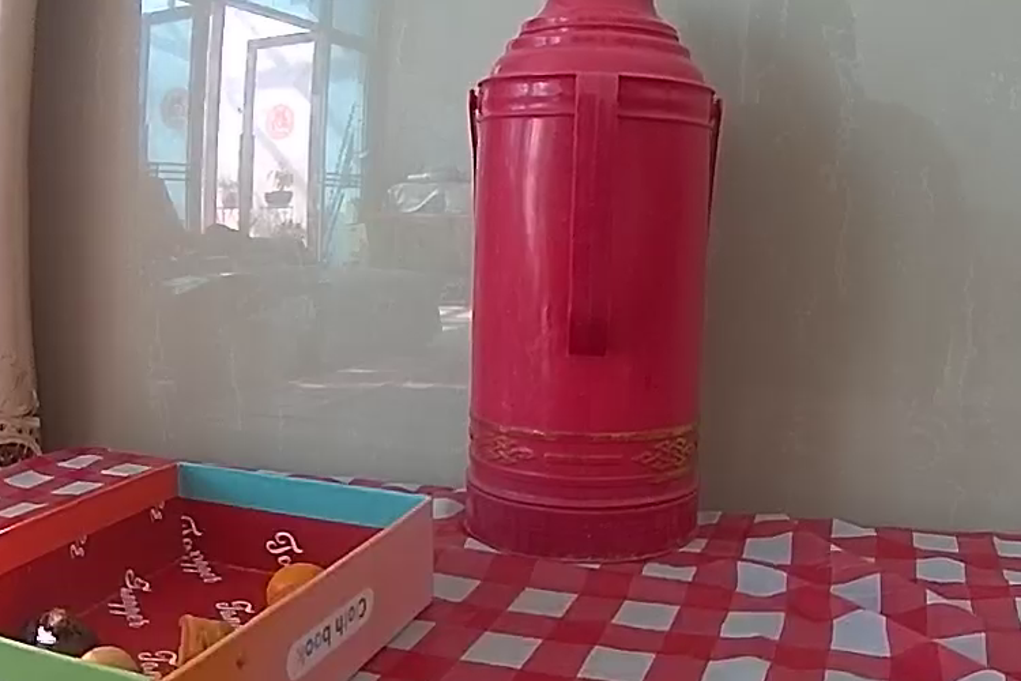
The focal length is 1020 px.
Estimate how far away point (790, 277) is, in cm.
70.5
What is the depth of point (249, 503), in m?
0.54
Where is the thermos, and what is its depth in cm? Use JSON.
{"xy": [590, 303], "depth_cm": 55.5}
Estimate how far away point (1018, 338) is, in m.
0.68
